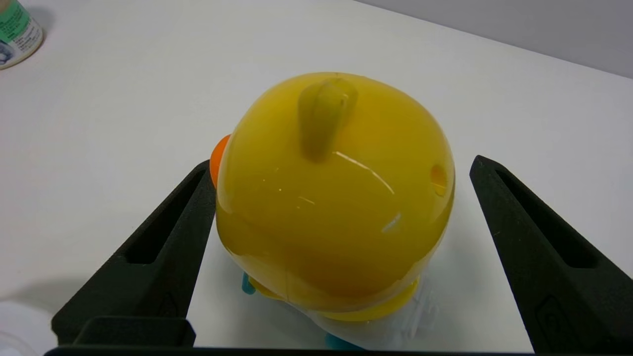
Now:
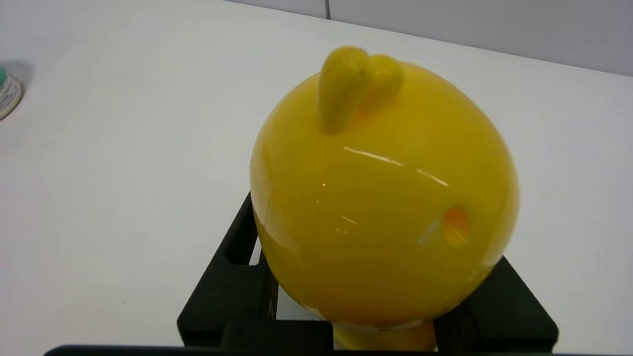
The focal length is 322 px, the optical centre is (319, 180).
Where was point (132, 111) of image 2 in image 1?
[148, 65]
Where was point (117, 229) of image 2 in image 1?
[127, 170]
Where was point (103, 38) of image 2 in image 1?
out of view
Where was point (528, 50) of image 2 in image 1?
[530, 44]
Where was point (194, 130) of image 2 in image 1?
[206, 87]
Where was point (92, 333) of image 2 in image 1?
[99, 257]
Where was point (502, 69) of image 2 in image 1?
[503, 60]
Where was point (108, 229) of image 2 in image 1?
[118, 169]
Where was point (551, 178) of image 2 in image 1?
[534, 161]
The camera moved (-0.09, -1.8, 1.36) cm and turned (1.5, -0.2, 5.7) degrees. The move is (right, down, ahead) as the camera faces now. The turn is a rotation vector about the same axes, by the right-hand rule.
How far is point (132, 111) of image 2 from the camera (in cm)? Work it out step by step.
Same point in image 1: (148, 65)
Lens distortion: small
Without the rotation = (148, 65) rotated by (-1.5, 0.2, -5.7) degrees = (141, 92)
Parallax in y = 92 - 111 = -19 px
Pixels from centre = 92 - 180 = -88 px
Depth = (focal length * move down - pixels from centre * move ahead) / parallax = (322 * (-1.8) - (-88) * 1.36) / (-19) = (-579.6 - (-119.68)) / (-19) = -459.92 / (-19) = 24.2 cm
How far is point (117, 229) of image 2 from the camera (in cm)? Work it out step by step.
Same point in image 1: (127, 170)
Lens distortion: small
Without the rotation = (127, 170) rotated by (-1.5, 0.2, -5.7) degrees = (129, 197)
Parallax in y = 197 - 229 = -32 px
Pixels from centre = 197 - 180 = 17 px
Depth = (focal length * move down - pixels from centre * move ahead) / parallax = (322 * (-1.8) - 17 * 1.36) / (-32) = (-579.6 - 23.12) / (-32) = -602.72 / (-32) = 18.8 cm
